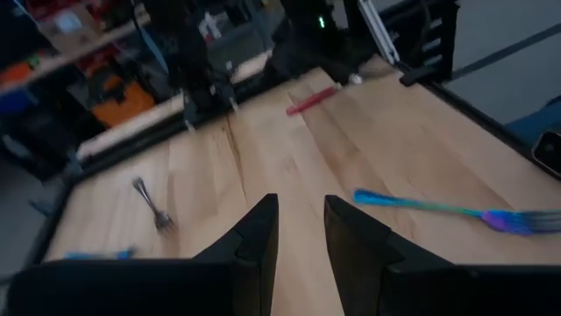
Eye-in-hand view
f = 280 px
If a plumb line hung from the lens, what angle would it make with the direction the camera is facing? about 47°
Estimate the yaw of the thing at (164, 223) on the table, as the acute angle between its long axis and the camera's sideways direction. about 47°
